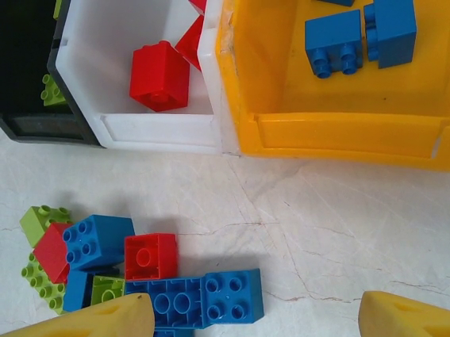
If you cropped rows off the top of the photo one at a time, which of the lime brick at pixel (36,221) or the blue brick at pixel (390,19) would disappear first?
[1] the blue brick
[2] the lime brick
[1] the blue brick
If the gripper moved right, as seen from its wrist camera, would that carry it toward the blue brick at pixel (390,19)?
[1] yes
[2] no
[1] yes
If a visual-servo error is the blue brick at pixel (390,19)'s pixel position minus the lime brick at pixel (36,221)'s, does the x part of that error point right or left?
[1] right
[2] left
[1] right
